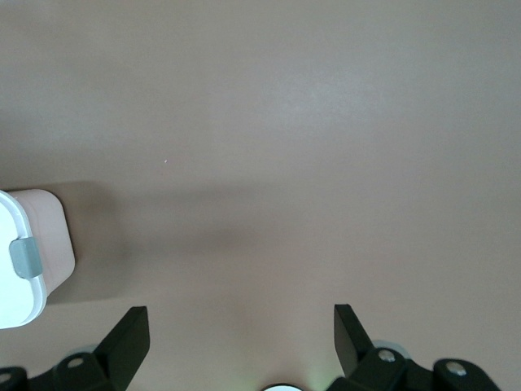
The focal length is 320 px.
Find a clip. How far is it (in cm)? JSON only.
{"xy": [24, 259], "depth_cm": 49.4}
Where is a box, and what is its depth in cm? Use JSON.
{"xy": [37, 244], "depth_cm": 51.7}
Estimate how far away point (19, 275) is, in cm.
49.8
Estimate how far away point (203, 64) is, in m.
0.578
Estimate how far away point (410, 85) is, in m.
0.575
